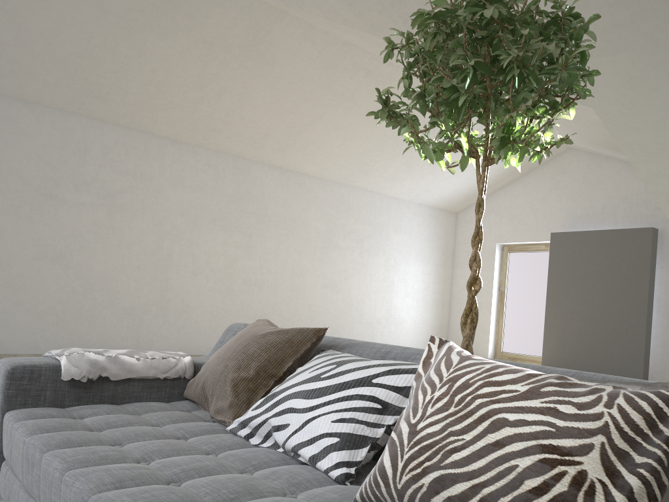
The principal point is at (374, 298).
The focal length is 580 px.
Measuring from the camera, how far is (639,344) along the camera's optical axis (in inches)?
322

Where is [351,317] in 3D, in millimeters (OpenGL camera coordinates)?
(-387, -300, -9565)

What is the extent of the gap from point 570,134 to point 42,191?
6.56 m

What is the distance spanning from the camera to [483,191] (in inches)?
80.7

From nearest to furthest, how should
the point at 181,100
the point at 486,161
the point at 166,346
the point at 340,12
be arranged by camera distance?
the point at 486,161
the point at 340,12
the point at 181,100
the point at 166,346

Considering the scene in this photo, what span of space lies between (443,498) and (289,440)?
1.90 feet

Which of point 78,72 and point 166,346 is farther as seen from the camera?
point 166,346

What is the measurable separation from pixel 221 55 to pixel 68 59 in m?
1.51

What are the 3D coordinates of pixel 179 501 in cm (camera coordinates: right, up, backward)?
(-36, -37, -106)

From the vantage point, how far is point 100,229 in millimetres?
6912

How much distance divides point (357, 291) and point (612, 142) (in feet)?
14.6

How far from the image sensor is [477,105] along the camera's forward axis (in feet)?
6.08

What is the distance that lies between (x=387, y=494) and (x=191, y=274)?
7138 mm

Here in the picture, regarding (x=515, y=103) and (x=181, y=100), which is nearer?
(x=515, y=103)

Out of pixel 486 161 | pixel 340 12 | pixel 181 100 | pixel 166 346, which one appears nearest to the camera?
pixel 486 161

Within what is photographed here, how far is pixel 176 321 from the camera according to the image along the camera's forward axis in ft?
24.9

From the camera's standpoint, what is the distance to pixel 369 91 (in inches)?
285

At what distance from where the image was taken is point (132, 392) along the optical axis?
6.56 ft

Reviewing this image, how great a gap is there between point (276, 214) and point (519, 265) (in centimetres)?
447

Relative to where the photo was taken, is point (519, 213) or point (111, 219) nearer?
point (111, 219)

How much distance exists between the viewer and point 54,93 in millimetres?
6306

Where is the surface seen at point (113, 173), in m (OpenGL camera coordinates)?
(-3.15, 1.51, -6.99)

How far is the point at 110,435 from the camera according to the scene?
153 cm
